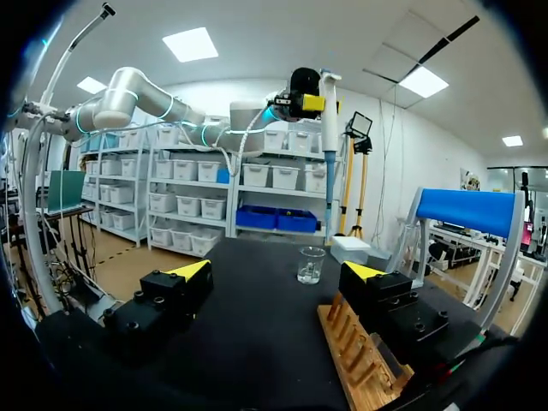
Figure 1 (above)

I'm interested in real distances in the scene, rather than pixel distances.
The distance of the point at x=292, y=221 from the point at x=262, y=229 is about 0.33 metres.
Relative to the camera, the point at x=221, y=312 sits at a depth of 0.27 metres.
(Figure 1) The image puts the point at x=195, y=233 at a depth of 2.01 metres.
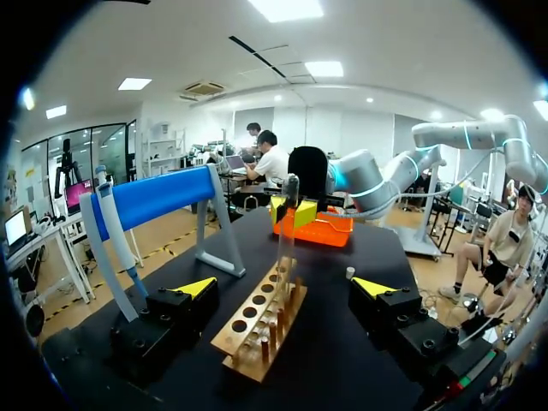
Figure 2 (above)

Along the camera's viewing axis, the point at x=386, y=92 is 2.59 metres out.
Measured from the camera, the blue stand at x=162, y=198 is 0.26 metres away.
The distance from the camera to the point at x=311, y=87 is 3.11 metres.
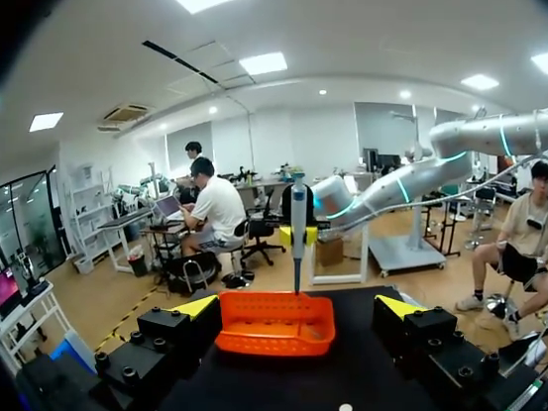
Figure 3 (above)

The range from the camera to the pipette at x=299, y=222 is 0.34 metres.
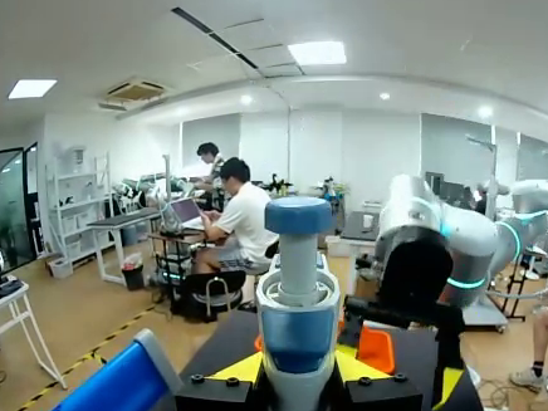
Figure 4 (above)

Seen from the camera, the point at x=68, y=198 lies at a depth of 3.47 metres.
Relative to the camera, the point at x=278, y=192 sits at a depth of 4.51 metres.
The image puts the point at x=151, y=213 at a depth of 3.20 metres.
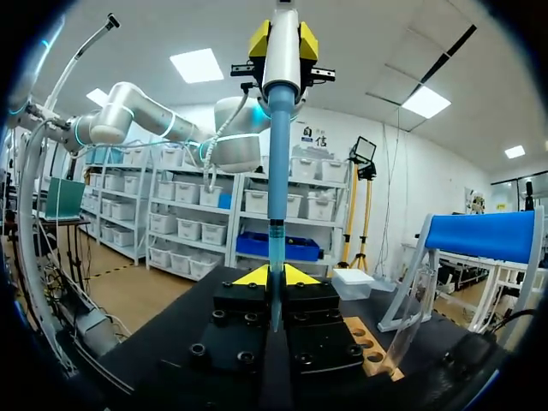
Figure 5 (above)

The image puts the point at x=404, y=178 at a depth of 2.37 metres.
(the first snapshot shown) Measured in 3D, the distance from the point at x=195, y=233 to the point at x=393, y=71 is 3.27 metres.
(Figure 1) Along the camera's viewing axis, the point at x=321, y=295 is 0.36 metres out.
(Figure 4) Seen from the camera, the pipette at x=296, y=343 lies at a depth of 0.07 metres.
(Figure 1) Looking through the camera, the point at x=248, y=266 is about 0.49 metres away.
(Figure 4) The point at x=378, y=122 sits 4.82 metres from the camera.
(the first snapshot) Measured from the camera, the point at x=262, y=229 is 1.88 metres away.
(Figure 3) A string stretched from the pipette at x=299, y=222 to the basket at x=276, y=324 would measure 0.33 metres.
